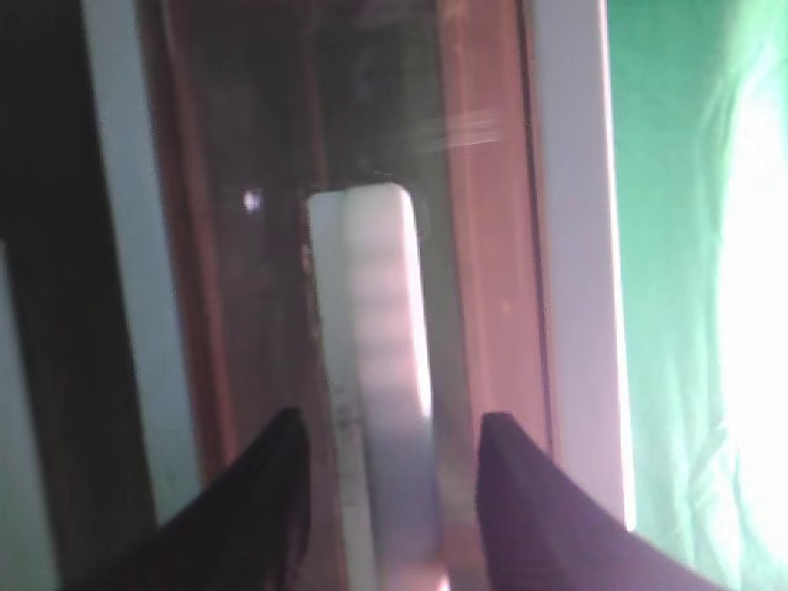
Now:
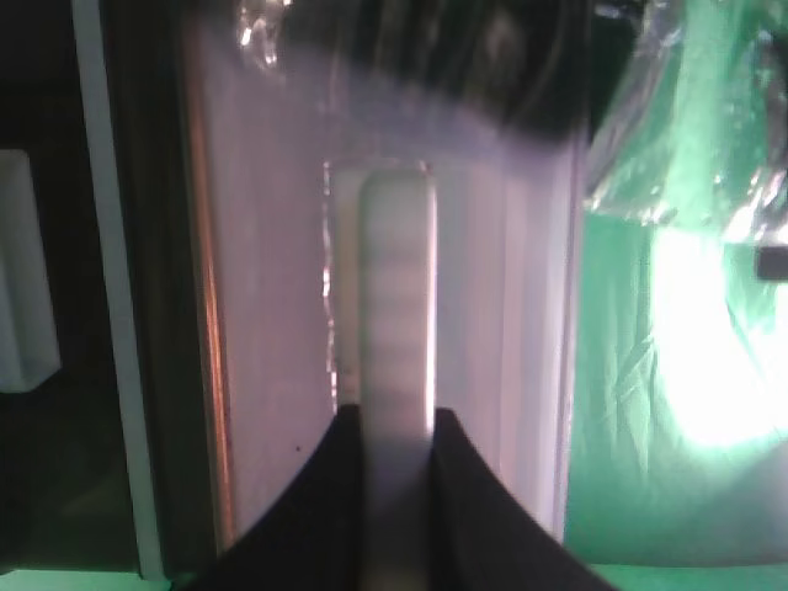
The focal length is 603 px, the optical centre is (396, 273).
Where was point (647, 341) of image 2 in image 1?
[722, 428]
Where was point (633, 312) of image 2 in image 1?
[701, 388]
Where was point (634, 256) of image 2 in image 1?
[695, 313]
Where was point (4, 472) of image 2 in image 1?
out of view
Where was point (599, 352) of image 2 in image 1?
[660, 446]
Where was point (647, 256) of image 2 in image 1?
[712, 312]
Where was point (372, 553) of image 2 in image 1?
moved
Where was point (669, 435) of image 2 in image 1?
[764, 547]
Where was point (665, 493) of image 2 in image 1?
out of view
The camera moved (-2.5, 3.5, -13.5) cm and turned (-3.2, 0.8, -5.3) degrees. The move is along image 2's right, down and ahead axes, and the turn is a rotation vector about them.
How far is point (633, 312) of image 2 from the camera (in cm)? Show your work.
In image 1: (701, 388)
Lens distortion: small
With the camera's turn undone = (701, 388) rotated by (3.2, -0.8, 5.3) degrees = (677, 380)
Disparity in y = 380 - 312 = 68 px
Pixels from centre = 380 - 273 = 107 px
Depth = (focal length * move down - pixels from centre * move ahead) / disparity = (603 * 3.5 - 107 * (-13.5)) / 68 = (2110.5 - (-1444.5)) / 68 = 3555 / 68 = 52.3 cm
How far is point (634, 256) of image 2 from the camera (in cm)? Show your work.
In image 1: (695, 313)
Lens distortion: small
With the camera's turn undone = (695, 313) rotated by (3.2, -0.8, 5.3) degrees = (680, 306)
Disparity in y = 306 - 256 = 50 px
Pixels from centre = 306 - 273 = 33 px
Depth = (focal length * move down - pixels from centre * move ahead) / disparity = (603 * 3.5 - 33 * (-13.5)) / 50 = (2110.5 - (-445.5)) / 50 = 2556 / 50 = 51.1 cm
